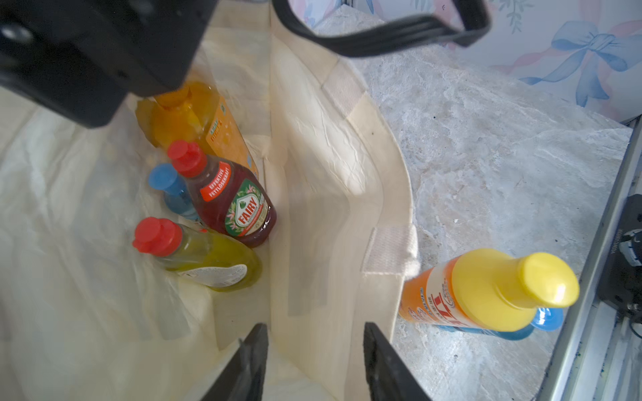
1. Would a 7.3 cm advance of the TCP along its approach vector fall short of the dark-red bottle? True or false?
True
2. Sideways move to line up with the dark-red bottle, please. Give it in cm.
10.1 cm left
